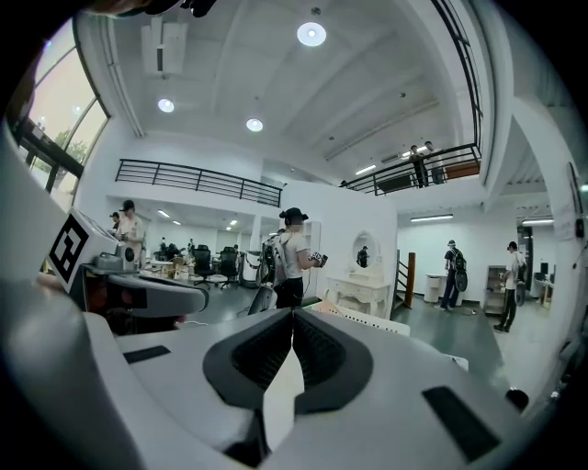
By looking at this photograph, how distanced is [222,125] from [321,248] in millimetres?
5604

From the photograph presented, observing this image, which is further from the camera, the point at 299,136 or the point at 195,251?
the point at 299,136

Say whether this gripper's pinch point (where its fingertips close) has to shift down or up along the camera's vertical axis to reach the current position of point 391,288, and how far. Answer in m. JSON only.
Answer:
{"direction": "down", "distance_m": 0.708}

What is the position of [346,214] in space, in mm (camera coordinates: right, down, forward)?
(1038, -486, 2617)

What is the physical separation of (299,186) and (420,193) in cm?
327.7

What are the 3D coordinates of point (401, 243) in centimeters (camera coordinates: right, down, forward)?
(347.9, 15.6, 386.6)

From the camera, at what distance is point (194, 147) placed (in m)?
3.668

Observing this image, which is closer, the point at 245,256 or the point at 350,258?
the point at 350,258

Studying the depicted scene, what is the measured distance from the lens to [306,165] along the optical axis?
588.3 centimetres

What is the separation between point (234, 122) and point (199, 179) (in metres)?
2.699

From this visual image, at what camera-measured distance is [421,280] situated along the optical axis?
319.7 cm

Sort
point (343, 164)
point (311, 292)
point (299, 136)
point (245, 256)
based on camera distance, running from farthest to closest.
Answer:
point (343, 164)
point (299, 136)
point (245, 256)
point (311, 292)

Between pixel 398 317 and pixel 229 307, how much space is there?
10.694 ft

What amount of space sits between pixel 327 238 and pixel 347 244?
54.7cm

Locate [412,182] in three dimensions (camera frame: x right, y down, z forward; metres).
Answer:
(3.197, -1.532, 2.903)

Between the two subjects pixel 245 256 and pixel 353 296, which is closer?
pixel 353 296

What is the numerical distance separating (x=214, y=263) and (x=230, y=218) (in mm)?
1961

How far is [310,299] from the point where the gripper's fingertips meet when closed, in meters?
3.228

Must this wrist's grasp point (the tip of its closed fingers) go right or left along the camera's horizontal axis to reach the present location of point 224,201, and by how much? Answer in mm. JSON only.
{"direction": "left", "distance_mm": 2188}

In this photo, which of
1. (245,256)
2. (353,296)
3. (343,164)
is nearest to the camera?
(353,296)

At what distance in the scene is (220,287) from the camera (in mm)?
3266

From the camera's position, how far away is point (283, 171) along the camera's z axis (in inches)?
234.55

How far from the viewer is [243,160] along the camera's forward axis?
458.5cm

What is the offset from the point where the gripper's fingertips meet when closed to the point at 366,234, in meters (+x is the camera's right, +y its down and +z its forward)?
(1.243, -0.128, 2.121)

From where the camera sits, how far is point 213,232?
694.4cm

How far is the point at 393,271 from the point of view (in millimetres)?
1798

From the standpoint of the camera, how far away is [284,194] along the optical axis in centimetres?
484.4
